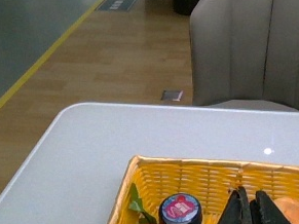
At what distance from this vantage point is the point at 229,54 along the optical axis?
3.444 ft

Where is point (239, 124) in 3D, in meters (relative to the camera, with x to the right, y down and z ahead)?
(0.168, 0.024, 0.747)

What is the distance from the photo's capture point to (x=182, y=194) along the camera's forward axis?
45.2 cm

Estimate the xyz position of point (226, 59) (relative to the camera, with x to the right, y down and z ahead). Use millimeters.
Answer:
(200, -137, 1048)

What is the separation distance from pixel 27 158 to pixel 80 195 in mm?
143

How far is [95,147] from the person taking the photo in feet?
2.352

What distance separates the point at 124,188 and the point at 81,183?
161 millimetres

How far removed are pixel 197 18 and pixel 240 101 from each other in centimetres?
25.4

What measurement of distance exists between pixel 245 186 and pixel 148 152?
21.4 centimetres

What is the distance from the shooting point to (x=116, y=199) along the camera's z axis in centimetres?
47.9

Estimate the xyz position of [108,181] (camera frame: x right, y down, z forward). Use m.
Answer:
(-0.060, 0.105, 0.635)

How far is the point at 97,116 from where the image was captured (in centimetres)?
80.3

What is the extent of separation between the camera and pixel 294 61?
1007mm

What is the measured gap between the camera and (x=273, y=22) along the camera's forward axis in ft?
3.296

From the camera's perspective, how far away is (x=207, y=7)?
99.8 centimetres

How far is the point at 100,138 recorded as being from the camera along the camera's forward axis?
2.430 ft
